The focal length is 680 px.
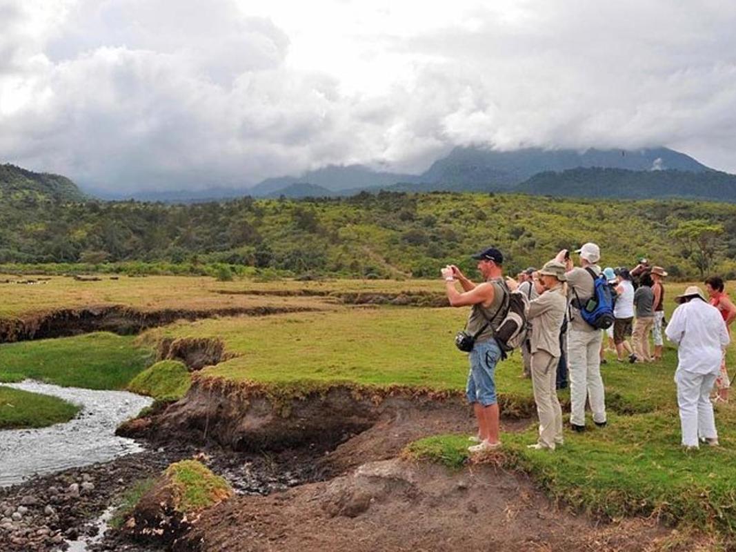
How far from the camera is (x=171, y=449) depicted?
18935mm

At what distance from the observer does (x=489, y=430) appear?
12.1 m

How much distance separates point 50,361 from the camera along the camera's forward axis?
99.8ft

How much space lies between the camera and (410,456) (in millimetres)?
12756

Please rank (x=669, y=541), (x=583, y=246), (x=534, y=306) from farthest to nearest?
(x=583, y=246) → (x=534, y=306) → (x=669, y=541)

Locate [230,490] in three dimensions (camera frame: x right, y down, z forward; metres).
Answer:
(-2.82, 4.41, 14.03)

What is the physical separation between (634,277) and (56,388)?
21.9 m

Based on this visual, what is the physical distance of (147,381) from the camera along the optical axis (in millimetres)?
26506

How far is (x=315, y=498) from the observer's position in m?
12.9

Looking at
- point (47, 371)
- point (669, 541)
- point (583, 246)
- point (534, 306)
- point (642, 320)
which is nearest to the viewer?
point (669, 541)

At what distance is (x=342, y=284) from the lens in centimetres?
6513

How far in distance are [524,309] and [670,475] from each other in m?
3.54

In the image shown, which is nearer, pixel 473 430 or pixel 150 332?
pixel 473 430

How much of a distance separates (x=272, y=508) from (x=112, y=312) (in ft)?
98.9

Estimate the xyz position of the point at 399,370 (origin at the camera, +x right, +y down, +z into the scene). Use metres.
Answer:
(0.92, 2.76, 19.86)

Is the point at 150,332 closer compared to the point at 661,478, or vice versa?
the point at 661,478

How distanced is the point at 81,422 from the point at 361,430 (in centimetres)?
984

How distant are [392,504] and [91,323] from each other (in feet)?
103

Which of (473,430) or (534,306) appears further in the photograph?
(473,430)

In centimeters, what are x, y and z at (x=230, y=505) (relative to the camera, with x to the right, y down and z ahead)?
(-264, 438, 1306)

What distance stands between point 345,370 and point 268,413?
8.91 feet

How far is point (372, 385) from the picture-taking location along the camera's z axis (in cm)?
1847

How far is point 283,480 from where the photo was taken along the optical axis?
1619cm
